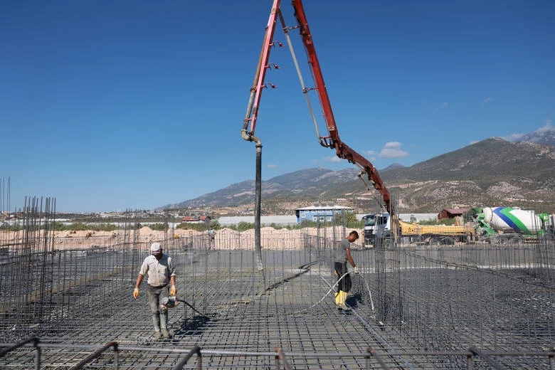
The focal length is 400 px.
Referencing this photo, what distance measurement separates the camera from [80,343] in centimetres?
605

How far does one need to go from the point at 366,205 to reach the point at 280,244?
14.5 meters

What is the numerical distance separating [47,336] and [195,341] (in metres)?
2.34

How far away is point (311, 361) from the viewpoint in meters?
5.46

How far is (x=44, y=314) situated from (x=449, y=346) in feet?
22.4

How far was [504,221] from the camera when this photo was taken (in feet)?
75.4

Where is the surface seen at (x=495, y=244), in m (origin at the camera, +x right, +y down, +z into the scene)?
(9.26, 2.52, 17.14)

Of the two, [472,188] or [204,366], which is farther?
[472,188]

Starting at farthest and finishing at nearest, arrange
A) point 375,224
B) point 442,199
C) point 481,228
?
point 442,199, point 481,228, point 375,224

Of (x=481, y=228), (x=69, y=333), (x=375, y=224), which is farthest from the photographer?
(x=481, y=228)

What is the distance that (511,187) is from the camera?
57125mm

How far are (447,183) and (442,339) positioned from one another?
61.6 meters

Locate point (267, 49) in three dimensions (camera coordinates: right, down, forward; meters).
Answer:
(-0.25, -3.26, 9.70)

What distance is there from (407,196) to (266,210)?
2211 centimetres

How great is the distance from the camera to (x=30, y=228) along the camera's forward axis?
776 centimetres

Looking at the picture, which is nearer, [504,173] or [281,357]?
[281,357]

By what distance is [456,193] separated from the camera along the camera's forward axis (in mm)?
56969

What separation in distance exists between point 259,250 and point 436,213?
34922 millimetres

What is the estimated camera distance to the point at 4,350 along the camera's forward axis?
262cm

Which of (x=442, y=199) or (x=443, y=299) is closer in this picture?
(x=443, y=299)

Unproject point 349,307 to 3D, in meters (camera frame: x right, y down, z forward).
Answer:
(1.43, 2.44, 8.05)

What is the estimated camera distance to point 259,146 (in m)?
9.58

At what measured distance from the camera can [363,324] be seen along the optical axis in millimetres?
6867
